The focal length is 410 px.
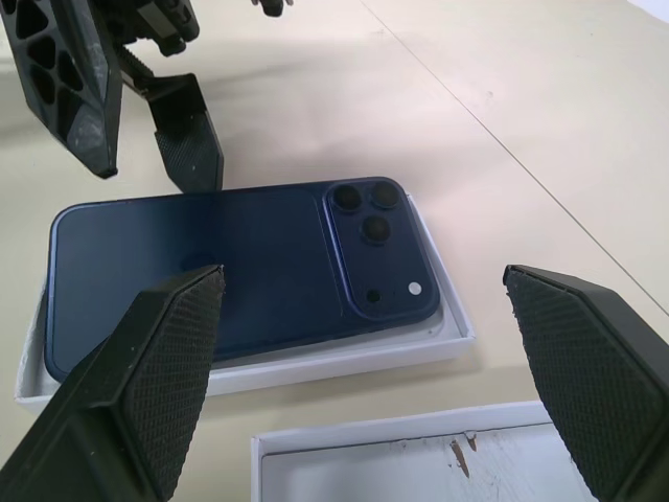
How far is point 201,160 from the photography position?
0.656 feet

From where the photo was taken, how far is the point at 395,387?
17.4 cm

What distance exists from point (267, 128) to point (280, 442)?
203mm

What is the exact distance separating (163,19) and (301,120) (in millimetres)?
134

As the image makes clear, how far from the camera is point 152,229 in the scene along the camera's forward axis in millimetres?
182

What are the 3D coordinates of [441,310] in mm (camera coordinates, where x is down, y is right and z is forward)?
(28, 53, 195)

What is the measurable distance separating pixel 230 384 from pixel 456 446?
3.60 inches

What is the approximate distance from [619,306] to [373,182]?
15.1 centimetres

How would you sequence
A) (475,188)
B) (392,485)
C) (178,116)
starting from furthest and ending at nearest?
(475,188), (178,116), (392,485)

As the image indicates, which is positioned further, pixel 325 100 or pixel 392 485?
pixel 325 100

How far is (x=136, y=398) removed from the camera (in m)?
0.06

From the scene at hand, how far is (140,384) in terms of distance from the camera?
0.198 feet

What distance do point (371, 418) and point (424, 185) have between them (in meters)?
0.15

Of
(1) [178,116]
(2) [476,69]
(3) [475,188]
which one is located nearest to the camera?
(1) [178,116]

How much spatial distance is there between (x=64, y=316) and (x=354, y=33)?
34.3 centimetres

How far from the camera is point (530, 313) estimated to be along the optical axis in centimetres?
9.1

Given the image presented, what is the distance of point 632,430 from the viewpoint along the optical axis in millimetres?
61

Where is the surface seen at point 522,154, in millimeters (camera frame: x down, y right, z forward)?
(-67, 135, 286)

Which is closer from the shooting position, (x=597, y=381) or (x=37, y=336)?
(x=597, y=381)

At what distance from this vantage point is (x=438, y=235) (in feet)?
0.76

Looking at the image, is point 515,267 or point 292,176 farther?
point 292,176

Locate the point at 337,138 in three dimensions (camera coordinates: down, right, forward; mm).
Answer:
(-76, 6, 279)

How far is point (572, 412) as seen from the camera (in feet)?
0.25
